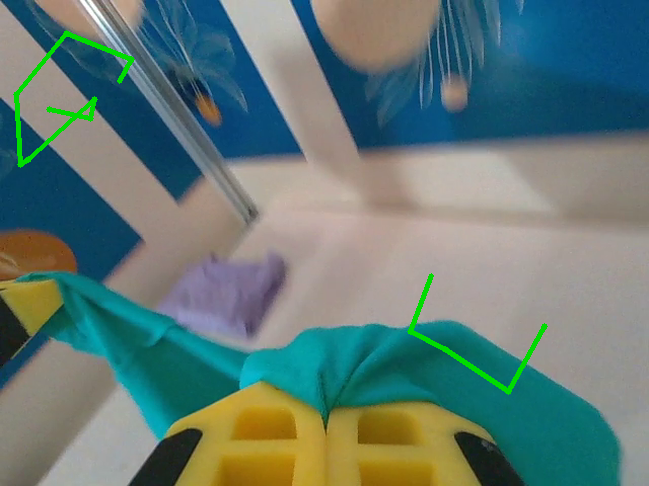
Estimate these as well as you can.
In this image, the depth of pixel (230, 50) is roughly 65.8 cm.
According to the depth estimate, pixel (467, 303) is 54.7 cm from the camera.
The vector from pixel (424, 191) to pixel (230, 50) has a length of 40.2 cm.
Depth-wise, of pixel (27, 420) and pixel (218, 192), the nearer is pixel (27, 420).
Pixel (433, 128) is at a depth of 57.8 cm.
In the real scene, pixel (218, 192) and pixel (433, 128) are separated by 56.5 cm, point to point.
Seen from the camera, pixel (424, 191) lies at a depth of 68.1 cm.
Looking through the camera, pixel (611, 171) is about 49.3 cm away.
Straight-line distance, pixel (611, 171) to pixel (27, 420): 98.4 cm.
